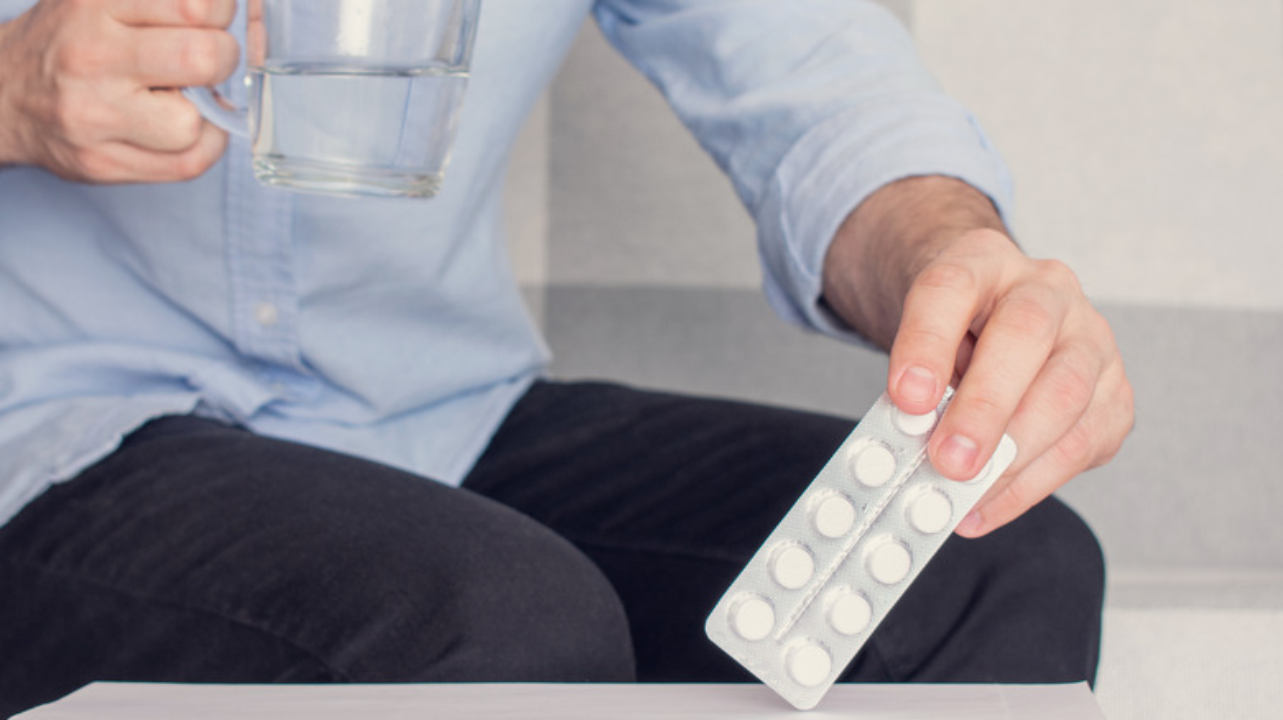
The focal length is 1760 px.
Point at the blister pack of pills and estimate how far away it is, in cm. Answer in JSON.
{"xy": [846, 554], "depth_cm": 45.7}
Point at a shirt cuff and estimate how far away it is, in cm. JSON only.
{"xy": [854, 178], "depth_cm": 63.8}
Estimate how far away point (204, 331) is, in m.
0.661
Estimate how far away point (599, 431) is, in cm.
68.0
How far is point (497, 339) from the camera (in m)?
0.745
